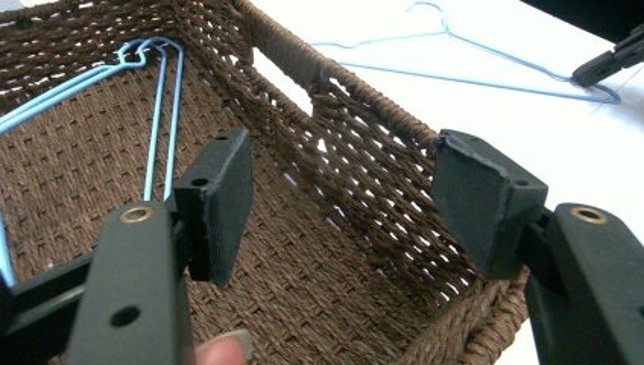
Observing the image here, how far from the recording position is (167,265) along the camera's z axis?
0.06m

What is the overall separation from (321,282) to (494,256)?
15.4 cm

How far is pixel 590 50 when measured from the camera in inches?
18.28

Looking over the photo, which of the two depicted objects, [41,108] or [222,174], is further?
[41,108]

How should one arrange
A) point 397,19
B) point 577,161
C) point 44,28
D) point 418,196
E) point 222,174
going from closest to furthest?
1. point 222,174
2. point 418,196
3. point 44,28
4. point 577,161
5. point 397,19

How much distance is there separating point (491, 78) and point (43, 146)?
0.46 metres

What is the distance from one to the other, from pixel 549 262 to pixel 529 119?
0.35 m

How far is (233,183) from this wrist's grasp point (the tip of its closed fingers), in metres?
0.03

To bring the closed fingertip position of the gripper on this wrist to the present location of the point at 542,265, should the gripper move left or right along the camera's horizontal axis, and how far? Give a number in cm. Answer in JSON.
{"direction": "right", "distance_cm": 4.5}

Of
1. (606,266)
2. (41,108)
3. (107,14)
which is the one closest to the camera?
(606,266)

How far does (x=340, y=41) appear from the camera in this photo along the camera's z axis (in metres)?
0.41

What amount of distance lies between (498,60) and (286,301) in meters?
0.41

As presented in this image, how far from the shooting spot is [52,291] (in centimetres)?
6.7

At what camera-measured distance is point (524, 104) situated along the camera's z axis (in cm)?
37.5

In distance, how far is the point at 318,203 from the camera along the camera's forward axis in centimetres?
25.8

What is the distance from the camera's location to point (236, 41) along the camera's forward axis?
0.26 meters

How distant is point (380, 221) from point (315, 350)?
8.7 cm

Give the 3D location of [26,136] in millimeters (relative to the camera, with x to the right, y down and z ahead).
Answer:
(-242, -38, 268)

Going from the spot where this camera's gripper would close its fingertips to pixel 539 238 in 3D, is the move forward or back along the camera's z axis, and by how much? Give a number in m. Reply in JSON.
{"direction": "back", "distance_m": 0.033}

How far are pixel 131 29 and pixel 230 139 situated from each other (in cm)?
30.6

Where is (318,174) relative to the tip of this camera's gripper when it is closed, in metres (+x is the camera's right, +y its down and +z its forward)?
(-0.007, -0.002, 0.131)

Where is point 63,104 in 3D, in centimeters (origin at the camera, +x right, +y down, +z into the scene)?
(-23.2, -7.0, 29.3)

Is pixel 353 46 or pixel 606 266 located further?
pixel 353 46

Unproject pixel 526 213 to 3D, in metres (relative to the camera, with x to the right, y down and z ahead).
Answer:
(0.049, 0.007, 0.078)

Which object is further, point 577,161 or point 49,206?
point 577,161

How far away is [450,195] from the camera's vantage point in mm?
102

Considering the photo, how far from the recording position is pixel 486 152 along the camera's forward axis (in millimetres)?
90
